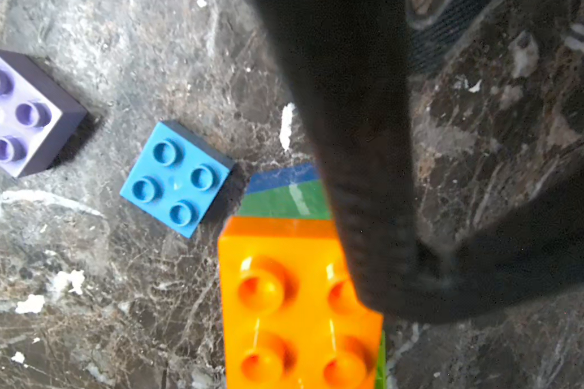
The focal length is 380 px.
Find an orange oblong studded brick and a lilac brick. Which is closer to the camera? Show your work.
Orange oblong studded brick: pixel (302, 331), depth ≈ 7.3 cm
Lilac brick: pixel (11, 109), depth ≈ 14.0 cm
Comparison: 7.3 < 14.0
Closer: orange oblong studded brick
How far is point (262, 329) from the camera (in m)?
0.073
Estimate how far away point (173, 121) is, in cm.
15.9
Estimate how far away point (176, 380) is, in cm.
19.2
